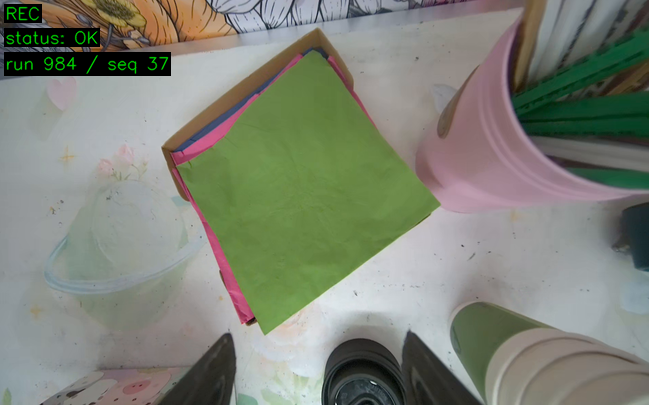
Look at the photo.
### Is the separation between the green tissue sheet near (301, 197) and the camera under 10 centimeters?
no

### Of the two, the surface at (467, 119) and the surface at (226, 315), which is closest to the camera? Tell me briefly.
The surface at (467, 119), by the look of it.

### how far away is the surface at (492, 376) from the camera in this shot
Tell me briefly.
Around 15.2 centimeters.

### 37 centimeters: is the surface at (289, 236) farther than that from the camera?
no

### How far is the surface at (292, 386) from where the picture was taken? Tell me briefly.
That's 26.6 centimeters.

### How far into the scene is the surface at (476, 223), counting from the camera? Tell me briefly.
About 25.7 centimeters from the camera.

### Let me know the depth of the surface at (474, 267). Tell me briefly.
Maybe 25.3 centimeters.

